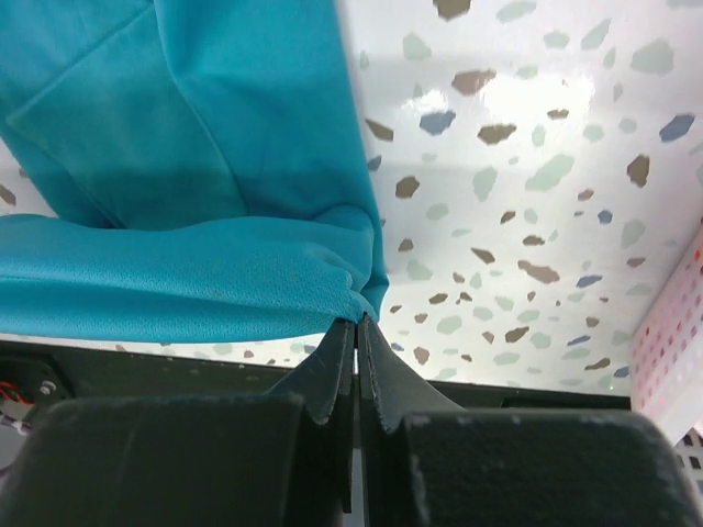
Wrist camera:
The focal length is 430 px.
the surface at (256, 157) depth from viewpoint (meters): 0.242
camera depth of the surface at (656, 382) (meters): 0.252
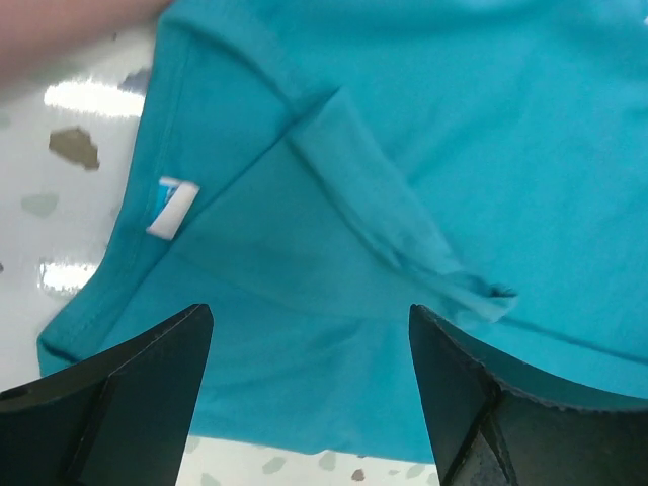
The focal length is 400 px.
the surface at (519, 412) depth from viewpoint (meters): 0.065
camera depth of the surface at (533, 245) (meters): 0.253
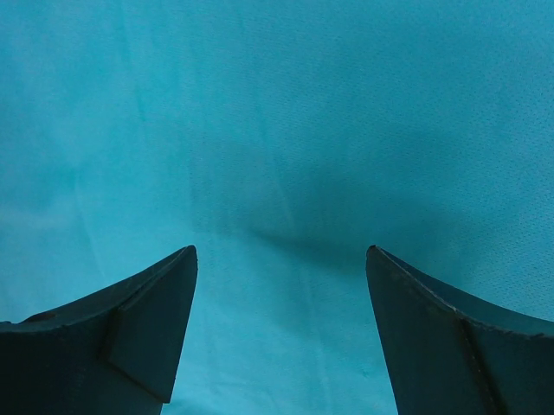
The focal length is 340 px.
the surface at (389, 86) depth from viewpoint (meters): 0.128
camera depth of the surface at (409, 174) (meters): 0.138
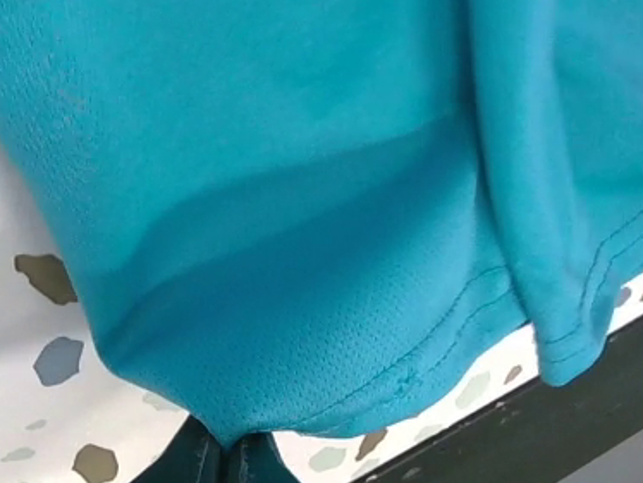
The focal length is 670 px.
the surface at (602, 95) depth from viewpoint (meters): 0.189
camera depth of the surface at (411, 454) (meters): 0.284
